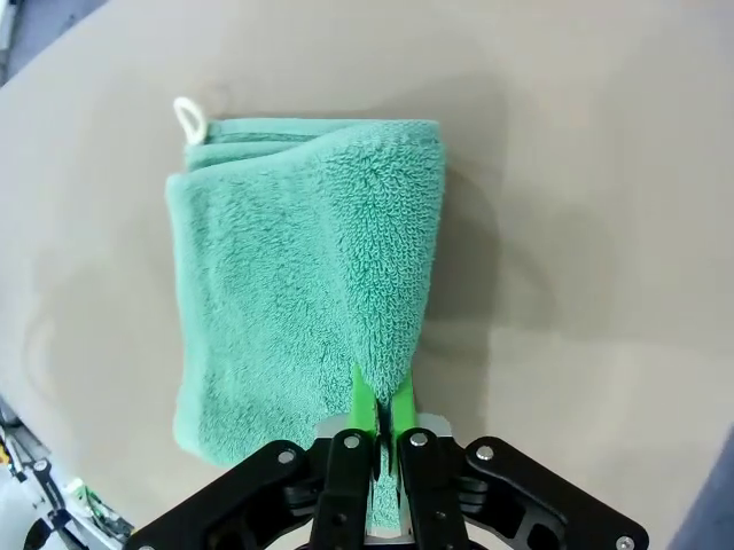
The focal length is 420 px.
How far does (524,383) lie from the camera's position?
0.574 ft

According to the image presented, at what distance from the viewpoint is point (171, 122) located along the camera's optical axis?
228 mm

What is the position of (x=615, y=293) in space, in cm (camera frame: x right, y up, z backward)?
(10.1, -0.5, -15.0)

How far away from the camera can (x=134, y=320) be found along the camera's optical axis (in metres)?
0.288

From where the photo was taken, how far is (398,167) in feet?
0.427

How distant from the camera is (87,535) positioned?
0.840 metres

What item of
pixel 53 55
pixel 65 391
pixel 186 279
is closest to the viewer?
pixel 186 279

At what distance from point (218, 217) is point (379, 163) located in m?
0.093

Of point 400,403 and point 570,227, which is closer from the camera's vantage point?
point 400,403

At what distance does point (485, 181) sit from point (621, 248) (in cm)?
6.2

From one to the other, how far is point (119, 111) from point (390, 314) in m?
0.258

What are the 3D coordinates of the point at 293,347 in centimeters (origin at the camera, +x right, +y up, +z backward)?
(-3.6, -3.2, -19.4)

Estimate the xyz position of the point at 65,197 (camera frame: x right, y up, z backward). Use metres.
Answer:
(-0.277, 0.076, -0.305)

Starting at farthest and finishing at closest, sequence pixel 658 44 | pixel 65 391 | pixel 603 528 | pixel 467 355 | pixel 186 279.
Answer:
pixel 65 391
pixel 186 279
pixel 467 355
pixel 658 44
pixel 603 528

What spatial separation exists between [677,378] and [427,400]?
121 mm

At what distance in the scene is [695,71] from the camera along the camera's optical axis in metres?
0.115

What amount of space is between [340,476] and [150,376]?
266 millimetres

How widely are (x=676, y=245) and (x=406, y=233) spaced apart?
0.367 feet

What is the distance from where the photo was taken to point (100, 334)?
12.58 inches

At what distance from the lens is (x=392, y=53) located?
166 millimetres

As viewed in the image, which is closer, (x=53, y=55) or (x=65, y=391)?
(x=53, y=55)

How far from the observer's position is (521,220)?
0.161 metres

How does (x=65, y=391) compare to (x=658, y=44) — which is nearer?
(x=658, y=44)
